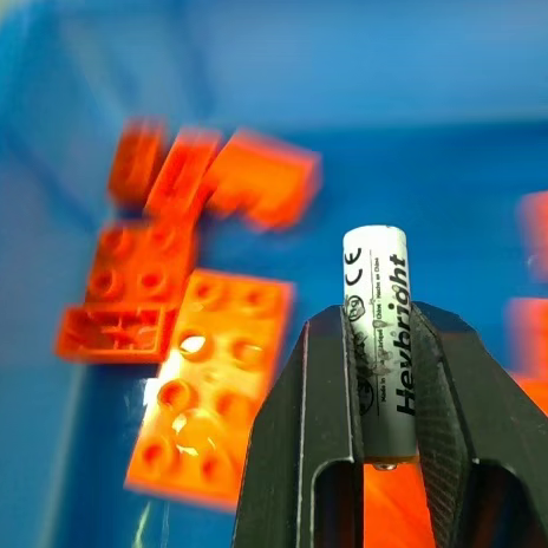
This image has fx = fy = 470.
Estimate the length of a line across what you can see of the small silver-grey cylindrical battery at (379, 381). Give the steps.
Physical size ≈ 5.3 cm
Endpoints: (374, 225), (383, 467)
Apparent size = √((383 − 374)² + (467 − 225)²) = 242 px
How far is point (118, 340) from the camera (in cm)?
14.9
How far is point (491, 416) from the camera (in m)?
0.062
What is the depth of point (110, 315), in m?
0.151
